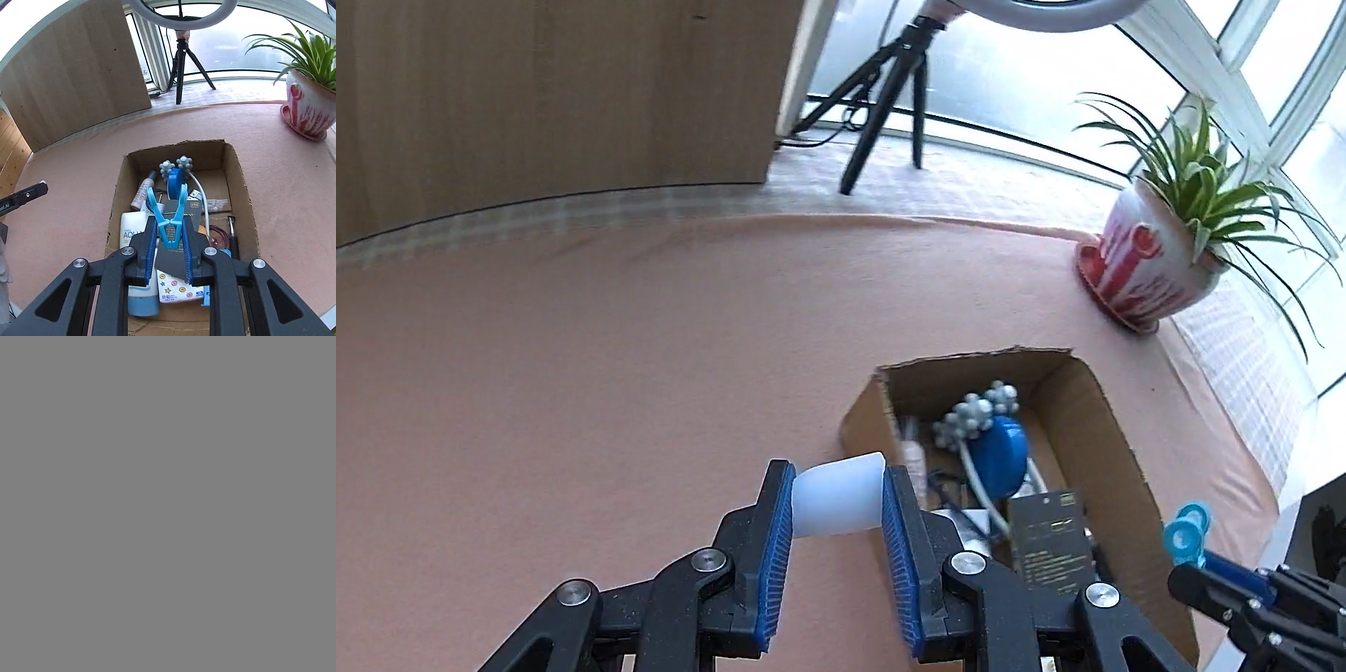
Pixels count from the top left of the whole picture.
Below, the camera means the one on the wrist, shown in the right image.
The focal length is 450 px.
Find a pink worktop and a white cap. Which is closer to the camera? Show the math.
Pink worktop: at (543, 407), depth ~ 21.6 cm
White cap: at (840, 502), depth ~ 11.7 cm
Compare the depths: 11.7 < 21.6
Closer to the camera: white cap
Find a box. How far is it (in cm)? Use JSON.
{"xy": [1113, 429], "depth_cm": 26.0}
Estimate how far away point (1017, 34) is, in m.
0.495
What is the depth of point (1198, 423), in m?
0.412
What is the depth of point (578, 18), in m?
0.213
